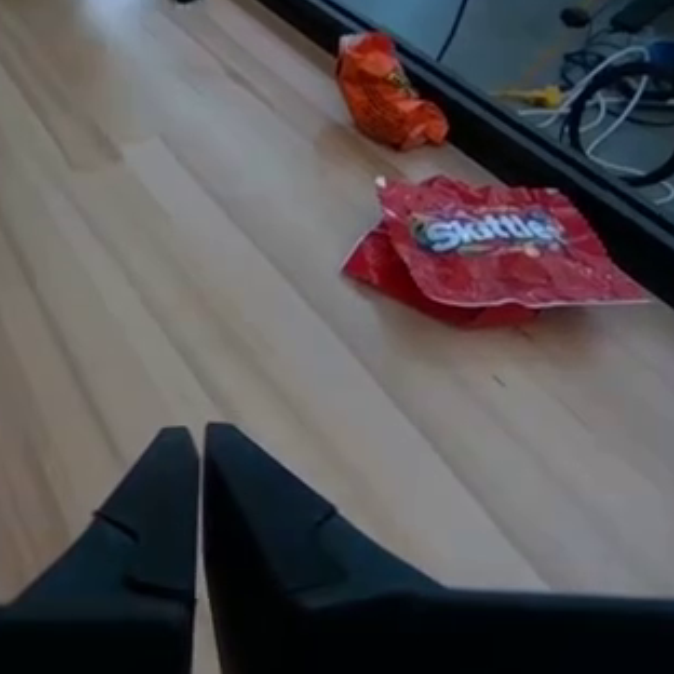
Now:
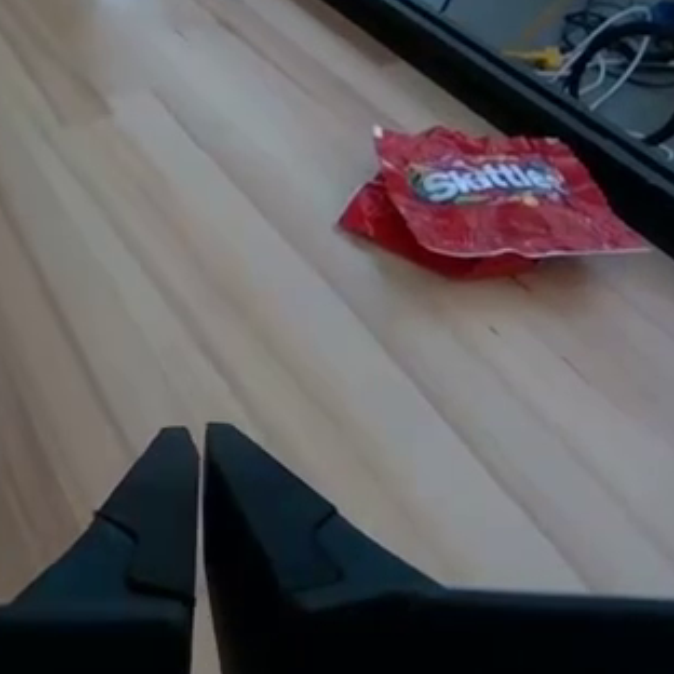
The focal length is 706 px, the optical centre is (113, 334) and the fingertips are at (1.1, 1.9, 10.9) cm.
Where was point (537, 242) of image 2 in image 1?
[539, 293]
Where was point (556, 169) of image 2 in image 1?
[556, 220]
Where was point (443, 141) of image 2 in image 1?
[445, 191]
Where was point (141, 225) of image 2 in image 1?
[150, 270]
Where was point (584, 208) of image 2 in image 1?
[584, 258]
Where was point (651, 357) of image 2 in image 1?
[654, 408]
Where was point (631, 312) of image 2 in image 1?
[634, 362]
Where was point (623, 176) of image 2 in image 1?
[621, 225]
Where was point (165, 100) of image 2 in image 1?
[173, 148]
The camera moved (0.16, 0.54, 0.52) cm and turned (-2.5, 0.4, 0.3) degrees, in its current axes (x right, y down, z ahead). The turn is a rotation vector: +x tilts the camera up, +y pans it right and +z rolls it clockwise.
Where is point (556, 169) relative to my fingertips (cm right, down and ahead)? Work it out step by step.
Same point in image 1: (556, 220)
Lens distortion: small
Corrected for the turn = (556, 220) rotated by (2.5, -0.4, -0.3) degrees = (552, 186)
Parallax in y = 186 - 169 = 17 px
Pixels from centre = 186 - 334 = -148 px
Depth = (focal length * move down - pixels from centre * move ahead) / parallax = (706 * 0.54 - (-148) * 0.52) / 17 = (381.24 - (-76.96)) / 17 = 458.2 / 17 = 27.0 cm
Right of the camera ≈ 17.2 cm
Down from the camera ≈ -6.4 cm
From the fingertips = (right, down, depth) - fingertips = (17.2, -6.4, 27.0) - (1.1, 1.9, 10.9) = (16.1, -8.3, 16.1) cm
If I closed now, would that point be between the fingertips? no
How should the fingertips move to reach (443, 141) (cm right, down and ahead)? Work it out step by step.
Same point in image 1: (445, 191)
Lens distortion: small, but the parallax is too slight for a reliable depth
Depth ≈ 28.9 cm
Right of the camera = (x - centre x) * depth / focal length = (443 - 113) * 28.9 / 706 = 13.5 cm
Down from the camera = (y - centre y) * depth / focal length = (141 - 334) * 28.9 / 706 = -7.9 cm
From the fingertips = (right, down, depth) - fingertips = (13.5, -7.9, 28.9) - (1.1, 1.9, 10.9) = (12.4, -9.8, 18.0) cm
If I closed now, would that point be between the fingertips? no
